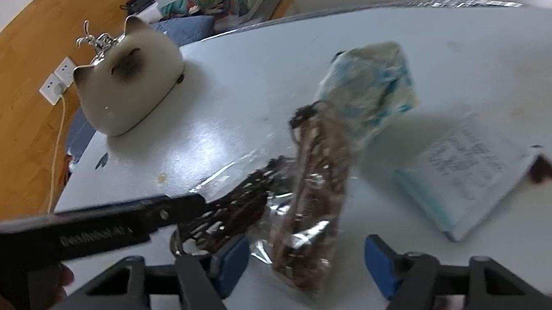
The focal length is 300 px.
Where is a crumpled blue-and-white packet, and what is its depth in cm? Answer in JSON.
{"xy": [372, 86], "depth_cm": 18.0}
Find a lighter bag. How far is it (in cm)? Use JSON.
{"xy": [319, 176], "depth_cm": 16.0}
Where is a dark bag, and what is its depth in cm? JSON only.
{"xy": [237, 209], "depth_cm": 21.6}
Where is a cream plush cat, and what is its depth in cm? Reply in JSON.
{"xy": [135, 86], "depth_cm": 34.9}
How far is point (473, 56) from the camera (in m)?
0.26
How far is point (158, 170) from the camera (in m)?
0.31
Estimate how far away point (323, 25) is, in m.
0.36
